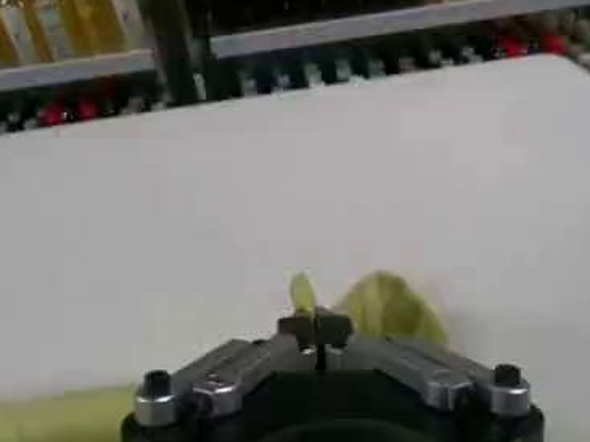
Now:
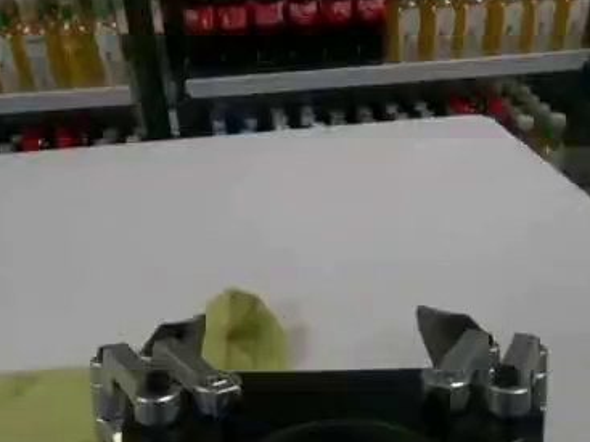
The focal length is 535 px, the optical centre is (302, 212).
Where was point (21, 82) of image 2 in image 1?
[38, 53]
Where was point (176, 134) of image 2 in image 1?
[203, 98]
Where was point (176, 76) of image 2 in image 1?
[198, 34]
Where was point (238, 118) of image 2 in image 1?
[269, 76]
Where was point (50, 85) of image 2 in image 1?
[68, 54]
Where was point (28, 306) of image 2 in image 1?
[38, 315]
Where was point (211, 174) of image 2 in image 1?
[242, 143]
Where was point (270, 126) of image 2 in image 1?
[304, 82]
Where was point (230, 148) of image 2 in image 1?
[265, 112]
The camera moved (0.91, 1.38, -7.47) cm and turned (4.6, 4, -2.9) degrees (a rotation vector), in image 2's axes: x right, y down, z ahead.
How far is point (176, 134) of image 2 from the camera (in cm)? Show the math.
In image 1: (203, 98)
Lens distortion: small
Corrected for the turn = (203, 98) rotated by (-4.6, -4, 2.9) degrees = (170, 135)
Shift in x = 170 - 176 = -6 px, too small to triangulate
Depth by eye ≈ 108.2 cm
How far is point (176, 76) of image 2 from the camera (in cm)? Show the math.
In image 1: (198, 34)
Lens distortion: small
Corrected for the turn = (198, 34) rotated by (-4.6, -4, 2.9) degrees = (170, 72)
Shift in x = 170 - 176 = -6 px, too small to triangulate
Depth by eye ≈ 107.8 cm
